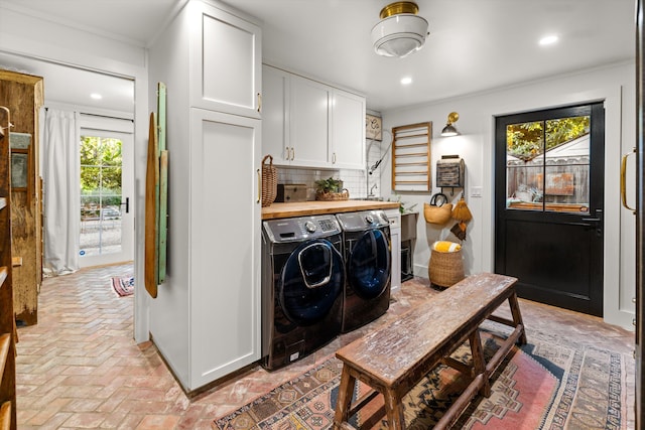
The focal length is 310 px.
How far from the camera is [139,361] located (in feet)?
7.29

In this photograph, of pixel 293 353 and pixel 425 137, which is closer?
pixel 293 353

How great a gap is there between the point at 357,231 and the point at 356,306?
2.16ft

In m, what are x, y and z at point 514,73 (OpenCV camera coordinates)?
(1.86, -1.38, 3.04)

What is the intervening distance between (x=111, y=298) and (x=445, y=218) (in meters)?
3.93

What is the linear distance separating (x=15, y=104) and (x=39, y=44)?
3.80 feet

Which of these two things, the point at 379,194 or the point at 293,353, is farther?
the point at 379,194

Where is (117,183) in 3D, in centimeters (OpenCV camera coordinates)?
(-319, -49, 488)

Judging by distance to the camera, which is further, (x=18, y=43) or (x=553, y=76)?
(x=553, y=76)

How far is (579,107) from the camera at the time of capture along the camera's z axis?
3059 millimetres

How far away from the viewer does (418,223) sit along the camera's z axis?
4277 millimetres

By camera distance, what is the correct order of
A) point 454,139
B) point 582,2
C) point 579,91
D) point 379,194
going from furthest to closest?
point 379,194 > point 454,139 > point 579,91 > point 582,2

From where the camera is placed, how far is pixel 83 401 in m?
1.80

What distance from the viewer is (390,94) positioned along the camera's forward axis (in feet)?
12.3

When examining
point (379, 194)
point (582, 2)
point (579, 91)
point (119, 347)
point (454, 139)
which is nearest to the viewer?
point (582, 2)

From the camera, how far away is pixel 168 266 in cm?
212

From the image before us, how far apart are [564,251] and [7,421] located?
161 inches

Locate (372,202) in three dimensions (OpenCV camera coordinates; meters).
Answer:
(0.51, -0.12, 3.22)

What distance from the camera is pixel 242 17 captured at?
6.43 feet

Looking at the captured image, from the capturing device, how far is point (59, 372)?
6.78 ft

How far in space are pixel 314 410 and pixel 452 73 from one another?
121 inches

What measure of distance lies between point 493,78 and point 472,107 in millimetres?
571

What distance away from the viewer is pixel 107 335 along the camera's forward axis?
2.58 metres
